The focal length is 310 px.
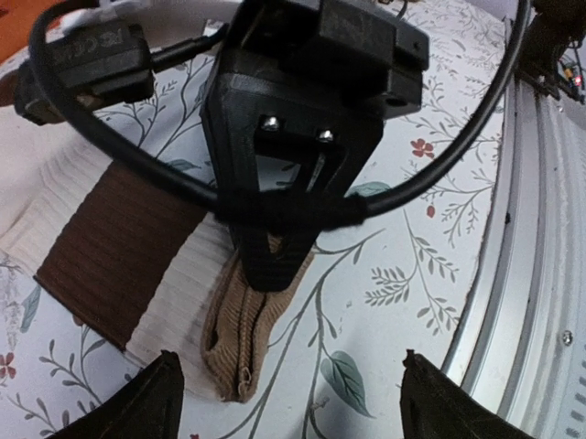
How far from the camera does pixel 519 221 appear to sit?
0.169 meters

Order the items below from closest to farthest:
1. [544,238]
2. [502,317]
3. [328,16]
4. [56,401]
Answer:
[328,16]
[56,401]
[502,317]
[544,238]

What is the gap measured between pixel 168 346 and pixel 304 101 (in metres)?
0.109

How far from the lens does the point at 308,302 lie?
0.439 ft

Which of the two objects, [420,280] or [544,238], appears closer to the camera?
[420,280]

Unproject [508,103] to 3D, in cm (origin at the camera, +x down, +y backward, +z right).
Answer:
(-10.9, -24.2, 21.4)

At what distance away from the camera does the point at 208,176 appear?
162 mm

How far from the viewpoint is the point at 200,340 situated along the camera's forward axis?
0.112 metres

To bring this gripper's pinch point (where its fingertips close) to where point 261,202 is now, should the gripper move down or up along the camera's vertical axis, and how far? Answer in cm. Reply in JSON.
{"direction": "up", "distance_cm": 5.4}

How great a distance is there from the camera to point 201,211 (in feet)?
0.474

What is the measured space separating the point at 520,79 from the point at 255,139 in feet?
1.180

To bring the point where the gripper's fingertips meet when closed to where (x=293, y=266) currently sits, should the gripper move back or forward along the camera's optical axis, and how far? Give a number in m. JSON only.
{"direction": "forward", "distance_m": 0.026}

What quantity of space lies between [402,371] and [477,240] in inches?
3.50

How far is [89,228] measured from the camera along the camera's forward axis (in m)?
0.136

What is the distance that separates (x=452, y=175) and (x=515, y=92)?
0.188 meters

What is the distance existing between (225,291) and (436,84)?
0.785 ft

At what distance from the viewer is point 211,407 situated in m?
0.107

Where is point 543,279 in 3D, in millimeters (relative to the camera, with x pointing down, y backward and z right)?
(40, -148, 158)

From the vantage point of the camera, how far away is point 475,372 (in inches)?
4.75

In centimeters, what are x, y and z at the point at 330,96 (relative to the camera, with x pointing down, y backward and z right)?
(-4.2, -10.5, 1.4)

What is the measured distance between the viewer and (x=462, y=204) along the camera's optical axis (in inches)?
6.69

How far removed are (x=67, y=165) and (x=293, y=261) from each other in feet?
0.486

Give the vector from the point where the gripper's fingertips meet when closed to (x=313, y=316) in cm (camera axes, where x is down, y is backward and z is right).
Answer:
(-0.8, -3.7, 1.0)

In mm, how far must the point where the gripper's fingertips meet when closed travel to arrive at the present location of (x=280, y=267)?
40

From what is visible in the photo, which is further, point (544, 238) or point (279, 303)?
point (544, 238)

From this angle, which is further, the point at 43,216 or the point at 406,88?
the point at 43,216

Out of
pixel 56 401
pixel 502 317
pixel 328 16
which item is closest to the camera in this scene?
pixel 328 16
